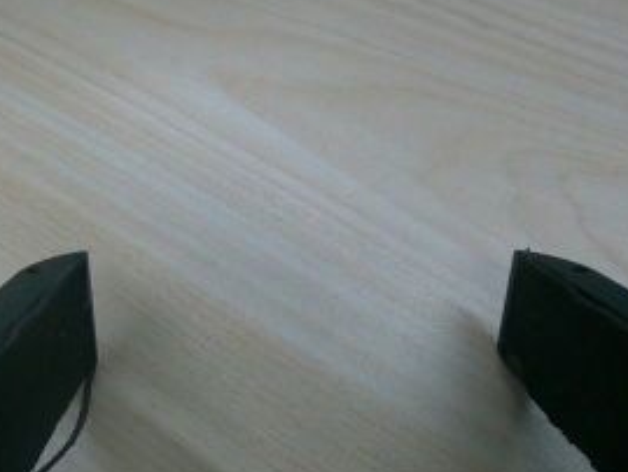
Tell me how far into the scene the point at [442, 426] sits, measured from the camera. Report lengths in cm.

9.9 cm

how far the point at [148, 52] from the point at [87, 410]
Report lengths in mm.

99 mm

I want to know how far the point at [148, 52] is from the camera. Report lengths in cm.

14.1 cm

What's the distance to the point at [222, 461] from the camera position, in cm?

9.3 cm

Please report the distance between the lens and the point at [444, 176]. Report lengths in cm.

12.7 cm

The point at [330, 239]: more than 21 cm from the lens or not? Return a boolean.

false

